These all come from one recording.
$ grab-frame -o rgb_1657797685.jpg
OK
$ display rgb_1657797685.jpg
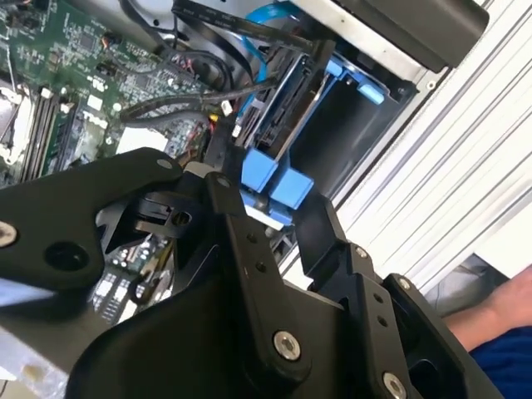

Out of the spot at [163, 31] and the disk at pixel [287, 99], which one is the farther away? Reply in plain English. The spot at [163, 31] is the farther one.
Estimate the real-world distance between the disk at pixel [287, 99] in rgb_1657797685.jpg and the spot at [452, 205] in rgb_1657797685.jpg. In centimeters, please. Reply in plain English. approx 30.7 cm
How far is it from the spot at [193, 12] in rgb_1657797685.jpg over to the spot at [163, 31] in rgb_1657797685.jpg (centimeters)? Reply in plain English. My estimate is 15.9 cm.
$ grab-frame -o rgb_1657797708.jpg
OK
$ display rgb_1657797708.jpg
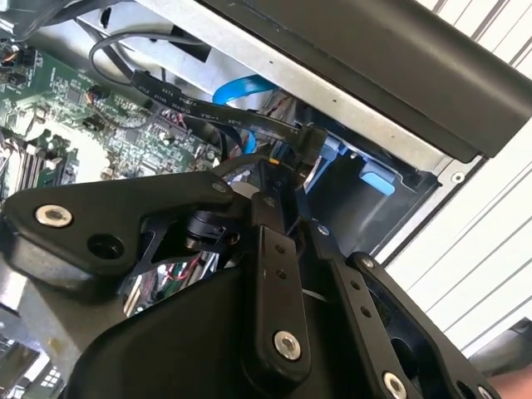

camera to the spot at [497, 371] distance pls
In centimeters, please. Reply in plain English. I'd estimate 61.3 cm.
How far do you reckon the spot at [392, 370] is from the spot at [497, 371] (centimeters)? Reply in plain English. approx 73.9 cm
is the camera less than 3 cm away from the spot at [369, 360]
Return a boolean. false
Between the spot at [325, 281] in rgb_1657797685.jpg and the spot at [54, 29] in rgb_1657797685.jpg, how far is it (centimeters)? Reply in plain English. I'd say 34.8 cm.
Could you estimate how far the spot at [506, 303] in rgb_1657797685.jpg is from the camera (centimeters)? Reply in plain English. Roughly 60.3 cm from the viewpoint.
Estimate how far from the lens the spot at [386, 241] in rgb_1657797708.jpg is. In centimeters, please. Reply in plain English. Approximately 16.0 cm.
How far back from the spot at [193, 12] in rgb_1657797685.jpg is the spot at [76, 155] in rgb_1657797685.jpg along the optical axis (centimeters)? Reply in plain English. Roughly 19.7 cm.
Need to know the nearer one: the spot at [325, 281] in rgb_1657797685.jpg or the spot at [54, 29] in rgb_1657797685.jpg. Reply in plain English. The spot at [325, 281] in rgb_1657797685.jpg, I think.
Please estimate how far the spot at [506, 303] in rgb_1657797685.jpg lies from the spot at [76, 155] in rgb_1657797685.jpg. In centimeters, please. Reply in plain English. Roughly 74.2 cm.
